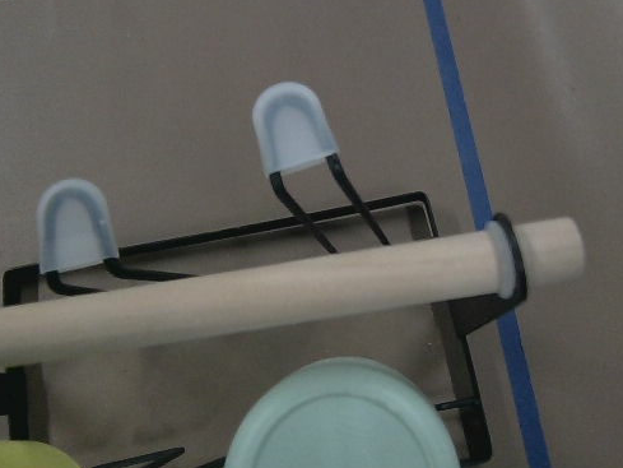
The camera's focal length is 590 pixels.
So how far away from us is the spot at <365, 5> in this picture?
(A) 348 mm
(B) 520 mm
(A)

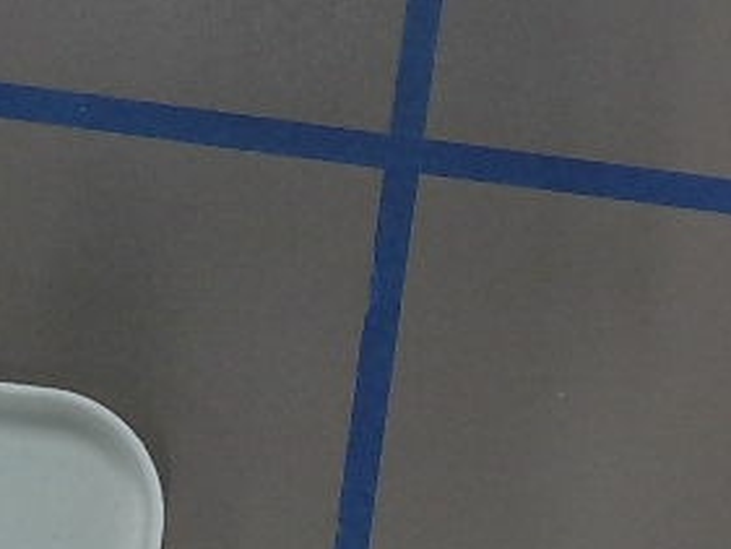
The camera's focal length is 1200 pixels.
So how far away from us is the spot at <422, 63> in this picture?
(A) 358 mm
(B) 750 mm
(A)

